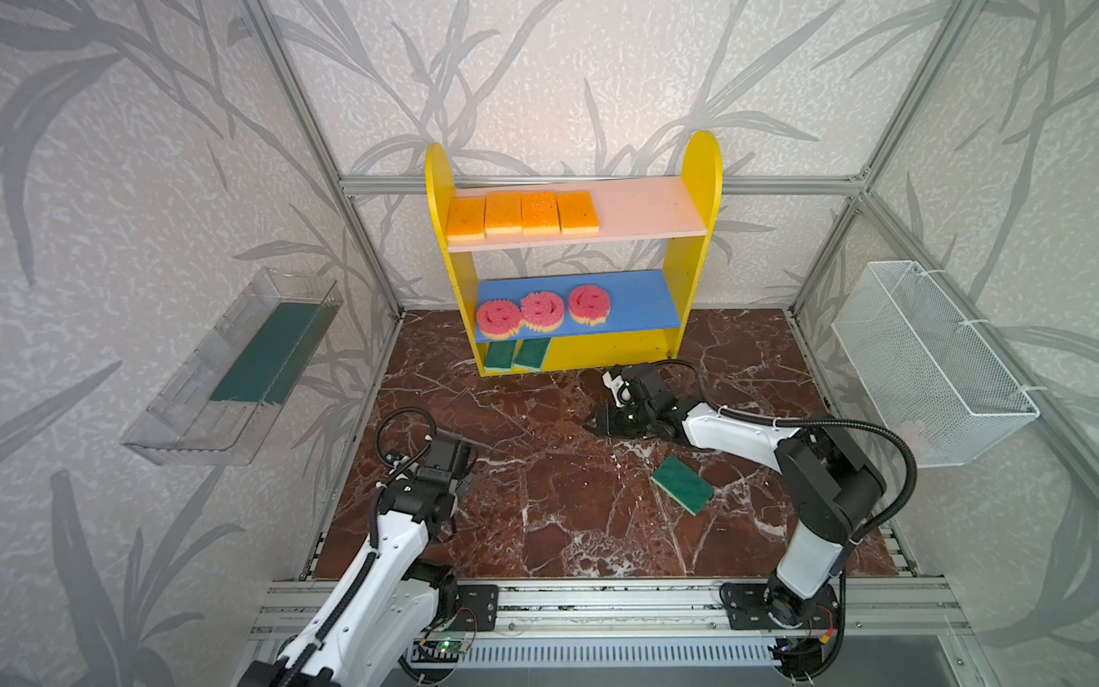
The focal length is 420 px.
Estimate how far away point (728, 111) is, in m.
0.872
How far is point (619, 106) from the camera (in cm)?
86.2
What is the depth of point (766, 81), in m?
0.826
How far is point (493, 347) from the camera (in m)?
1.114
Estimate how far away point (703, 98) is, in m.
0.850
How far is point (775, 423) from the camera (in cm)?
53.8
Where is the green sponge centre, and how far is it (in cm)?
(529, 354), 109.7 cm
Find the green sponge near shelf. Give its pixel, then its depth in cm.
(499, 356), 109.2 cm
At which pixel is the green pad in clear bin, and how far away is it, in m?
(295, 332), 0.683 m
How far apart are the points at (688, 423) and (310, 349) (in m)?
0.641
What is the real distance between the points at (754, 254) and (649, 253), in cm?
28.7
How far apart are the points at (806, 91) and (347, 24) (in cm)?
87.0
